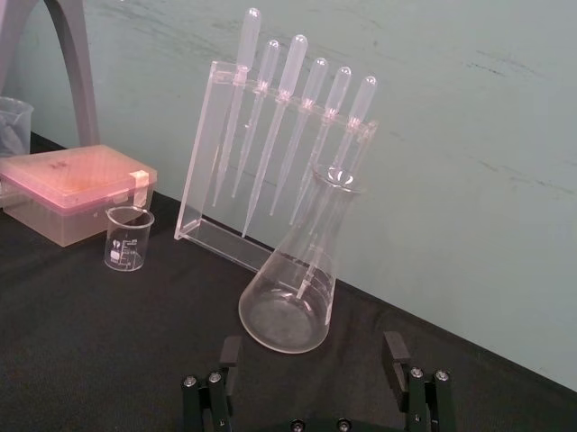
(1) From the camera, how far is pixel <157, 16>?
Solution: The camera is 662 mm from pixel <157, 16>.
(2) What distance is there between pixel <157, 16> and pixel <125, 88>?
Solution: I'd say 161 mm.
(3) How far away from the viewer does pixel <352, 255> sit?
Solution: It's 675 mm away.
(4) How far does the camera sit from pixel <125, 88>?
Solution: Somewhere near 736 mm.
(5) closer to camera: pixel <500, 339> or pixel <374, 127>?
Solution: Pixel <374, 127> sits closer.
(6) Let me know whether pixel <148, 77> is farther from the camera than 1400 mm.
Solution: no
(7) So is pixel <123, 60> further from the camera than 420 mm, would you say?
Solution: yes
